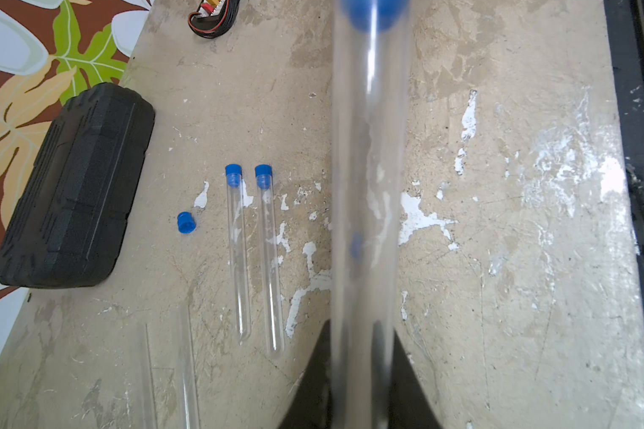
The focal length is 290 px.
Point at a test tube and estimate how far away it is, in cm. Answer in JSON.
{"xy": [275, 342], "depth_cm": 23.5}
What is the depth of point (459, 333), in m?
0.185
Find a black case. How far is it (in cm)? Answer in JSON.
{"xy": [61, 246], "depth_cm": 30.7}
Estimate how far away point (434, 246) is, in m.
0.209
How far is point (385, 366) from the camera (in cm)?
6.3
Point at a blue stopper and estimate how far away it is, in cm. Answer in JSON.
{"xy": [185, 217], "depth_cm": 31.5}
